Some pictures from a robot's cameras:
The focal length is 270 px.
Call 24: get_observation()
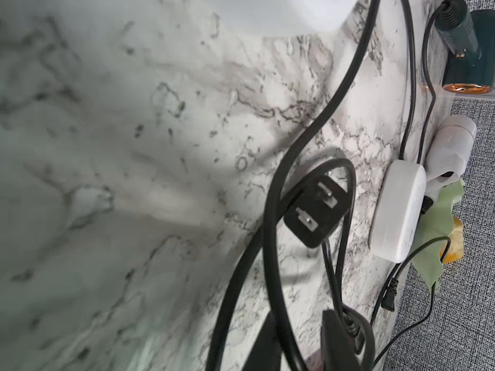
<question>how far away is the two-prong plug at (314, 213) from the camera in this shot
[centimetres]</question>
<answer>11.0cm</answer>
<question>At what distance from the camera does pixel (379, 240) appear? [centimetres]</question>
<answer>23.6cm</answer>
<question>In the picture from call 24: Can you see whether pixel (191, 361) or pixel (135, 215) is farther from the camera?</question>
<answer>Pixel (191, 361)</answer>
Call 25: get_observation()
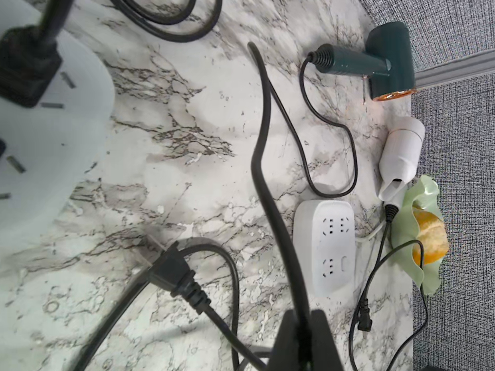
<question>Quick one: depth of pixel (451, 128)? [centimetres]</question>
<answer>59.9cm</answer>
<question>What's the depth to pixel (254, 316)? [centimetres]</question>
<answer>25.2cm</answer>
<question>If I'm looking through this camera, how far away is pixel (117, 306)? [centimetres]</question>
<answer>18.2cm</answer>
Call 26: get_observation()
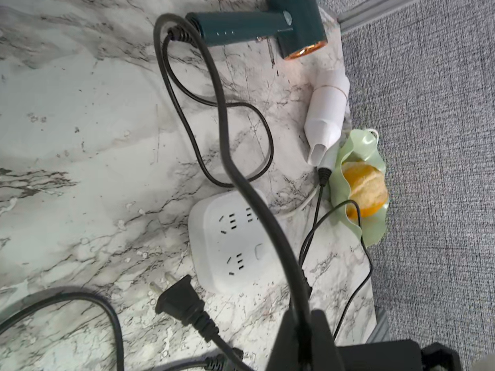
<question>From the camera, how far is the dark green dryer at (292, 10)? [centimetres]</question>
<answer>36.8cm</answer>
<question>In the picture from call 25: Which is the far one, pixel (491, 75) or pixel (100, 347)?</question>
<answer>Pixel (491, 75)</answer>
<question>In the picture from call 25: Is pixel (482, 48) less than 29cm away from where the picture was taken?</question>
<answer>No</answer>
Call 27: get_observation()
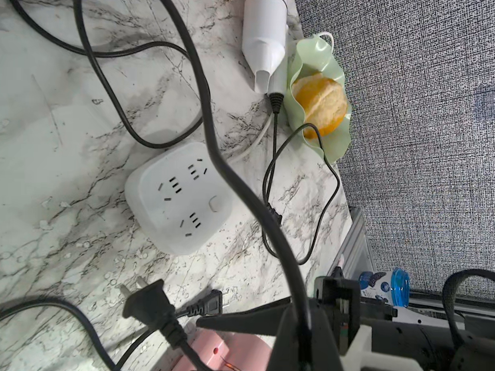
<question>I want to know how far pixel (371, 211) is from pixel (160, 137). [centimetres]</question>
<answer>61.1cm</answer>
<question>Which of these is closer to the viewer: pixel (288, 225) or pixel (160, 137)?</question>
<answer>Pixel (160, 137)</answer>
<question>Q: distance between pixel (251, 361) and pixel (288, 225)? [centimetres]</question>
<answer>20.9cm</answer>
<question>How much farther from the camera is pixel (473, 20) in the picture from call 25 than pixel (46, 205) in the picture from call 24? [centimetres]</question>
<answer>40.3cm</answer>
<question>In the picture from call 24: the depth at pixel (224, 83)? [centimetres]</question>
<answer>8.1cm</answer>
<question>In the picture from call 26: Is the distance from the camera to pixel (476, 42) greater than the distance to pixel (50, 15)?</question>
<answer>Yes</answer>
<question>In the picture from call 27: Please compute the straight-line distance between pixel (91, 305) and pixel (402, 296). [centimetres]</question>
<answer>61.7cm</answer>
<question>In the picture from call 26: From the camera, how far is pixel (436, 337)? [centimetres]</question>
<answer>58.8cm</answer>
